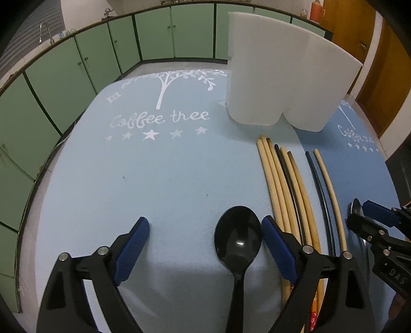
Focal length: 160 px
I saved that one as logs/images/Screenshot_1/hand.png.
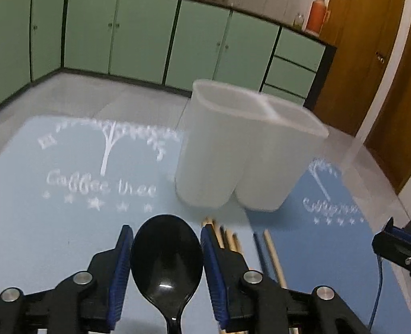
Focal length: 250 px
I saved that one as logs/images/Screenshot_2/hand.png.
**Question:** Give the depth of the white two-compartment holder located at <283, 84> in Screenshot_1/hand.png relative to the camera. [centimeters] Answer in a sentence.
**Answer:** Relative to the camera, the white two-compartment holder located at <283, 84> in Screenshot_1/hand.png sits at a depth of 12 cm.

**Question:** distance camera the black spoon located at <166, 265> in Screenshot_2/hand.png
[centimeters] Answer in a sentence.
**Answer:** The depth of the black spoon located at <166, 265> in Screenshot_2/hand.png is 11 cm.

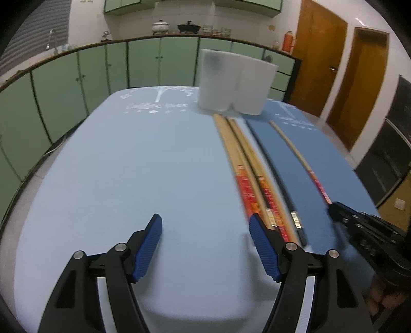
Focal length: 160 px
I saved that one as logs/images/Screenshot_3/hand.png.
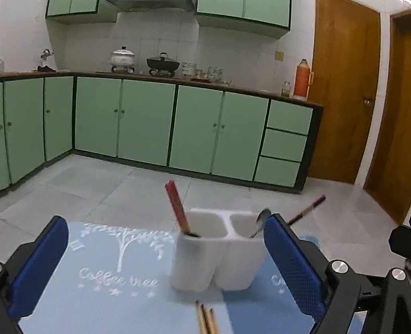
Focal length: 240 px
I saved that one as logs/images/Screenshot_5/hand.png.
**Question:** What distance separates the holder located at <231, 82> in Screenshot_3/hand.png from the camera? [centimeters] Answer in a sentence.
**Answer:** In camera coordinates, the holder located at <231, 82> in Screenshot_3/hand.png has a depth of 26 cm.

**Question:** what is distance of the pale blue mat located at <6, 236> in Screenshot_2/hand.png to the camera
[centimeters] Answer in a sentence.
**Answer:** The distance from the camera to the pale blue mat located at <6, 236> in Screenshot_2/hand.png is 17 cm.

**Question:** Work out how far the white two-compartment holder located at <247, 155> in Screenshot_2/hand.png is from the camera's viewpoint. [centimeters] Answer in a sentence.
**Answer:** From where the picture was taken, the white two-compartment holder located at <247, 155> in Screenshot_2/hand.png is about 24 cm away.

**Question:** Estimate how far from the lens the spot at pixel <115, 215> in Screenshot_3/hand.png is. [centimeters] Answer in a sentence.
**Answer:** The estimated depth of the spot at pixel <115, 215> in Screenshot_3/hand.png from the camera is 13 cm.

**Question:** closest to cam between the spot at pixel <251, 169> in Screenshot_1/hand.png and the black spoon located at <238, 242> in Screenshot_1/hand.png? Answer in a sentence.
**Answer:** Of the black spoon located at <238, 242> in Screenshot_1/hand.png and the spot at pixel <251, 169> in Screenshot_1/hand.png, the one nearer the lens is the black spoon located at <238, 242> in Screenshot_1/hand.png.

